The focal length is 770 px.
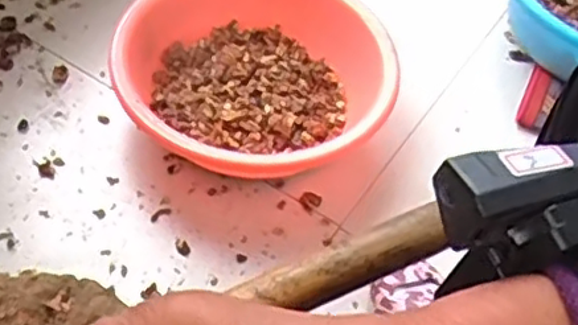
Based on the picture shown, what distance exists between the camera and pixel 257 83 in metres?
1.001

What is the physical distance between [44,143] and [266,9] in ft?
1.145

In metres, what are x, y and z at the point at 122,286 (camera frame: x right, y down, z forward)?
(-0.183, 0.136, 0.832)

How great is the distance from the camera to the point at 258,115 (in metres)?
0.953

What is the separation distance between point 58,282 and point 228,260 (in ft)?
1.703

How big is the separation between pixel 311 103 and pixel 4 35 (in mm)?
441

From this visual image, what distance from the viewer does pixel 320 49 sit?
1040mm

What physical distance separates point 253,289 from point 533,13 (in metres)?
0.816

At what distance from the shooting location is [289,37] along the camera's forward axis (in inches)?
41.71

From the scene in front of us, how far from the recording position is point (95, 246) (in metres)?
0.870

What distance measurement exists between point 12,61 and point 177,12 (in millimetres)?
236

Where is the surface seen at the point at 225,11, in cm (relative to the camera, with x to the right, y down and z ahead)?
(-8.8, -20.9, 105.0)

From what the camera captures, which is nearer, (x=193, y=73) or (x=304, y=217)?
(x=304, y=217)

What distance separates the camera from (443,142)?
105.0 centimetres

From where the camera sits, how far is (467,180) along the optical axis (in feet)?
0.904

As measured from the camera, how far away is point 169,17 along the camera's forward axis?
1019 millimetres

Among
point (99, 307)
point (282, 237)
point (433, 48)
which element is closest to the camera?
point (99, 307)

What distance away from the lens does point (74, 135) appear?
3.137 feet

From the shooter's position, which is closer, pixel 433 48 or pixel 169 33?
pixel 169 33

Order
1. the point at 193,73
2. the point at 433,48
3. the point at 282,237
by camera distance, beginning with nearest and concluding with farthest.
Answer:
the point at 282,237 → the point at 193,73 → the point at 433,48

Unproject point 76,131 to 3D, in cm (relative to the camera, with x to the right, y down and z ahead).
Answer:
(-27.1, -4.0, 96.2)

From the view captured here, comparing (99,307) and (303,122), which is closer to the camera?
(99,307)

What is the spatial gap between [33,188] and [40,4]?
0.338 m
